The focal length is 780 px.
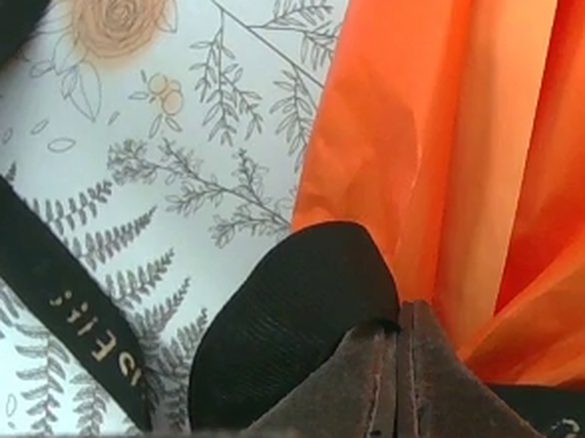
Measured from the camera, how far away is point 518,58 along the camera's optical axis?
0.633ft

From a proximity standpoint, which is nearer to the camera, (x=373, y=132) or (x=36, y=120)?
(x=373, y=132)

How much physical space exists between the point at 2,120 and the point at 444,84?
20.5cm

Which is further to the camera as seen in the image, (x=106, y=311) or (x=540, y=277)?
(x=106, y=311)

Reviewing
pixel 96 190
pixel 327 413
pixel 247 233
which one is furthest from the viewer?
pixel 96 190

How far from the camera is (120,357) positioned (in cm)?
28.9

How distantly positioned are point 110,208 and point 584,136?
0.180 metres

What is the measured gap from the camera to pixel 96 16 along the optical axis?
322 mm

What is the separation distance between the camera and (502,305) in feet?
0.681

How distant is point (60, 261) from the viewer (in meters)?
0.307

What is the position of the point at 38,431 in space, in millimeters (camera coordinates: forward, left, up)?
(300, 91, -77)

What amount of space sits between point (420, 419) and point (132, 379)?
213 millimetres

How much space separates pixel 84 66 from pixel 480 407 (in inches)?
10.47

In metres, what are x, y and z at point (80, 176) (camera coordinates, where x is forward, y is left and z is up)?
(0.312, 0.079, 0.016)

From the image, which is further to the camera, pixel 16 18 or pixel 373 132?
pixel 16 18

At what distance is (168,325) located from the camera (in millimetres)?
286

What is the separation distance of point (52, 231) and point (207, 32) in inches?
3.76

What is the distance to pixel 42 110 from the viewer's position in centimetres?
32.5

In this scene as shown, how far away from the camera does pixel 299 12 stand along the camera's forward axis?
28.6 cm

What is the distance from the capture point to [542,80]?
0.650 ft

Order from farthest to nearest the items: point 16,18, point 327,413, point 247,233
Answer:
point 16,18 → point 247,233 → point 327,413

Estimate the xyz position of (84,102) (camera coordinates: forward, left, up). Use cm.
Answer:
(31.8, 7.9, 4.5)

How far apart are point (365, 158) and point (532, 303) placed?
0.196 feet
